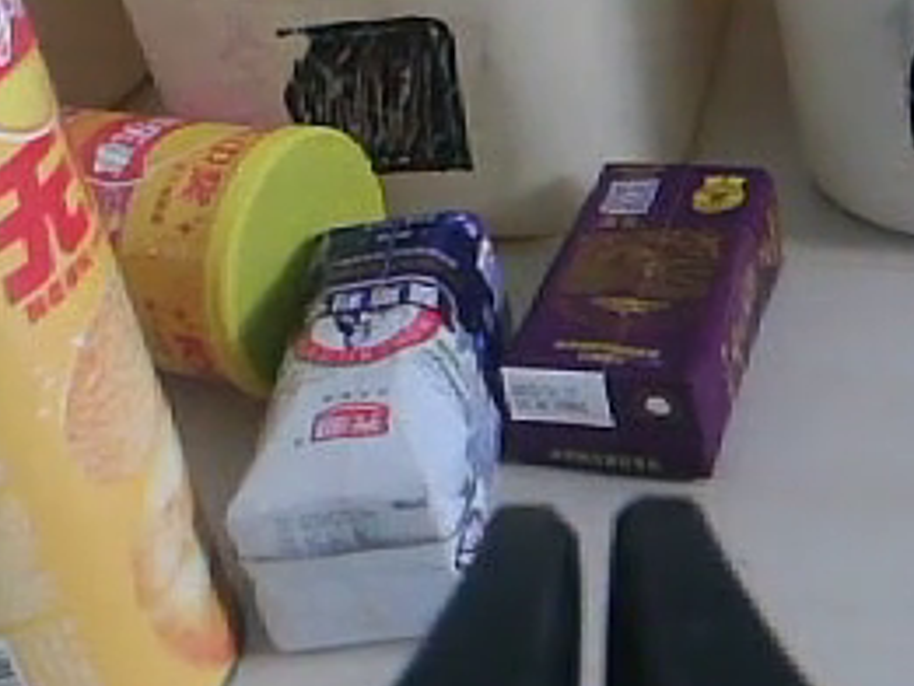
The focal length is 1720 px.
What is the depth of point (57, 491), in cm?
32.6
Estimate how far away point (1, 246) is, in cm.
30.2
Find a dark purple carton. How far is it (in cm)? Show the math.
Pixel: (628, 355)
Opposite edges: (545, 283), (748, 351)
Size in pixels = sqrt((748 - 545)^2 + (351 - 283)^2) = 214 px
Actual size: about 5.3 cm
Distance = focal length * actual size / size in pixels = 1720 * 5.3 / 214 = 42.6 cm
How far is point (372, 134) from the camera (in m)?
0.481
